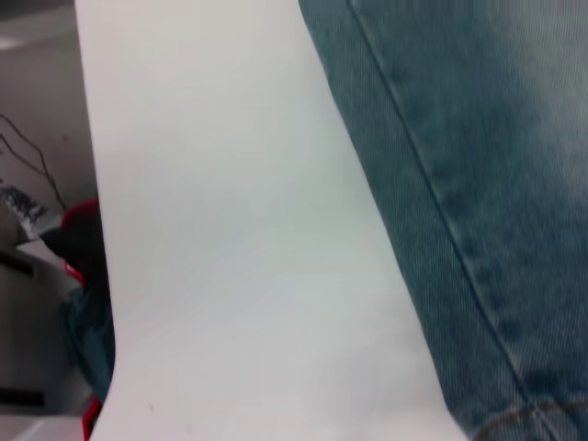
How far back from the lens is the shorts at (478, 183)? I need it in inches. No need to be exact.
10 in
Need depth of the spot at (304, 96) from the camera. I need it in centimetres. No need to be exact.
27 cm
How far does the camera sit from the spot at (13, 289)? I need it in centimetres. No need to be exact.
64 cm
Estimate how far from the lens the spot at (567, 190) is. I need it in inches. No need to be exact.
9 in
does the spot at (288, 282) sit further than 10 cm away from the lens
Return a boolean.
True
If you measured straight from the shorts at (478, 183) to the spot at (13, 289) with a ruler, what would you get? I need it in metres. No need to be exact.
0.57 m
